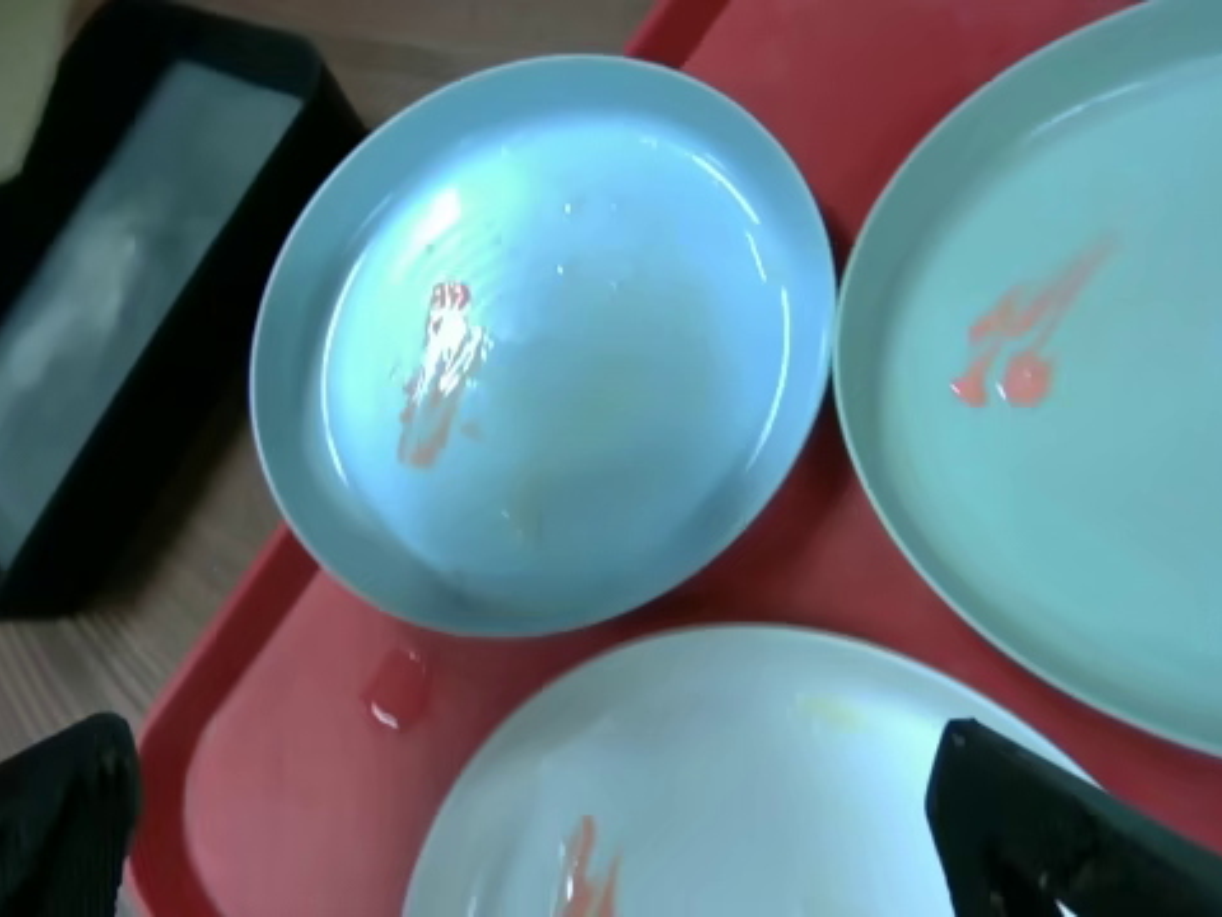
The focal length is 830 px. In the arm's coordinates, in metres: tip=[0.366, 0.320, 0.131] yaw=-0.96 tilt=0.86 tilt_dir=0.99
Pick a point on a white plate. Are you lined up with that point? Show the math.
White plate: pixel (737, 739)
Going straight down, the gripper lands at: (742, 760)
Error right in the picture ≈ -0.002 m
Error up in the picture ≈ 0.005 m
Picture right, in the arm's axes = (cos(yaw), sin(yaw)) = (cos(-0.96), sin(-0.96)) = (0.574, -0.819)
Picture up, in the arm's axes = (-sin(yaw), cos(yaw)) = (0.819, 0.574)
Move = error right × picture right + error up × picture up = -0.002 × (0.574, -0.819) + 0.005 × (0.819, 0.574) = (0.003, 0.005) m
Goal = tip + move = (0.366, 0.320) + (0.003, 0.005) = (0.369, 0.325) m
Length of the move = √(0.003² + 0.005²) = 0.006 m
Lined up (within 0.02 m)? 0.006 < 0.02, so yes
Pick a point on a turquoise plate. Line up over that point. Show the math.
Turquoise plate: pixel (546, 332)
Going straight down, the gripper lands at: (742, 760)
Error right in the picture ≈ -0.051 m
Error up in the picture ≈ 0.127 m
Picture right, in the arm's axes = (cos(yaw), sin(yaw)) = (cos(-0.96), sin(-0.96)) = (0.574, -0.819)
Picture up, in the arm's axes = (-sin(yaw), cos(yaw)) = (0.819, 0.574)
Move = error right × picture right + error up × picture up = -0.051 × (0.574, -0.819) + 0.127 × (0.819, 0.574) = (0.075, 0.115) m
Goal = tip + move = (0.366, 0.320) + (0.075, 0.115) = (0.441, 0.435) m
Length of the move = √(0.075² + 0.115²) = 0.137 m
Already lined up (within 0.02 m)? 0.137 ≥ 0.02, so no
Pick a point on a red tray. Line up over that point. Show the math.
Red tray: pixel (296, 793)
Going straight down, the gripper lands at: (742, 760)
Error right in the picture ≈ -0.145 m
Error up in the picture ≈ -0.012 m
Picture right, in the arm's axes = (cos(yaw), sin(yaw)) = (cos(-0.96), sin(-0.96)) = (0.574, -0.819)
Picture up, in the arm's axes = (-sin(yaw), cos(yaw)) = (0.819, 0.574)
Move = error right × picture right + error up × picture up = -0.145 × (0.574, -0.819) + (-0.012) × (0.819, 0.574) = (-0.093, 0.112) m
Goal = tip + move = (0.366, 0.320) + (-0.093, 0.112) = (0.273, 0.432) m
Length of the move = √((-0.093)² + 0.112²) = 0.146 m
Already lined up (within 0.02 m)? 0.146 ≥ 0.02, so no
